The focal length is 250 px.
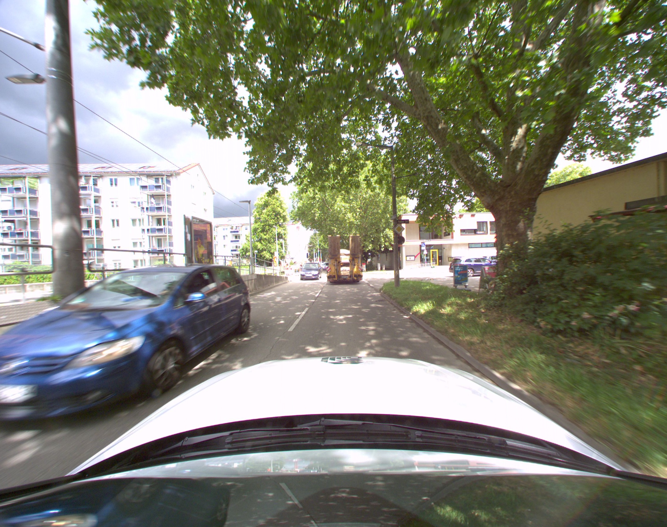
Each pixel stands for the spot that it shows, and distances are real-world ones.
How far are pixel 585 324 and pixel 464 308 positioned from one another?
98.3 inches

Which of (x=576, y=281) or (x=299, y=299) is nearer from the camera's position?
(x=576, y=281)

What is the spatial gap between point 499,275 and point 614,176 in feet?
24.5

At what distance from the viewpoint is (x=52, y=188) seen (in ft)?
14.2

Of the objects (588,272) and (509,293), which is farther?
(509,293)

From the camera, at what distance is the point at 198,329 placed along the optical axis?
3.68 metres

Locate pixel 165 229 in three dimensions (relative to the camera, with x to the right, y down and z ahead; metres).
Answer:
(-22.50, -4.18, 32.47)

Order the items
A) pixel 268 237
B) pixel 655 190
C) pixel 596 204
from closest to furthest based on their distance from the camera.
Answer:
pixel 655 190, pixel 596 204, pixel 268 237

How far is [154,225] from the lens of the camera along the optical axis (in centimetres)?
3391

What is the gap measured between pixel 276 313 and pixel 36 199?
153ft

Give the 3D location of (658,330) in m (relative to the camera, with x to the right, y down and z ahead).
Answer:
(4.40, 0.93, 3.43)

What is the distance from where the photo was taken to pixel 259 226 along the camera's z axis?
57.5 metres

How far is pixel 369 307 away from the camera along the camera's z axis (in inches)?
335

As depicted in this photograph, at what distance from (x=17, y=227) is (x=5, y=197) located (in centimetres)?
427

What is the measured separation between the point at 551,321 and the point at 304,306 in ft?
22.2

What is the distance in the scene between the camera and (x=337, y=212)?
36.5 meters

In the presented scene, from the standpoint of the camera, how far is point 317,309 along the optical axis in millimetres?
8404

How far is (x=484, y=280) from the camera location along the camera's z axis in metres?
6.19

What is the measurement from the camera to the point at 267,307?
890 centimetres

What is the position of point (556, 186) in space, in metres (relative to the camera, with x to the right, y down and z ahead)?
(8.95, -3.04, 10.21)

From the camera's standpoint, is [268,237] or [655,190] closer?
[655,190]

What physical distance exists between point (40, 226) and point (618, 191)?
54.9 meters

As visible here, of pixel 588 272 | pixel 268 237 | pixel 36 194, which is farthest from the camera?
pixel 268 237
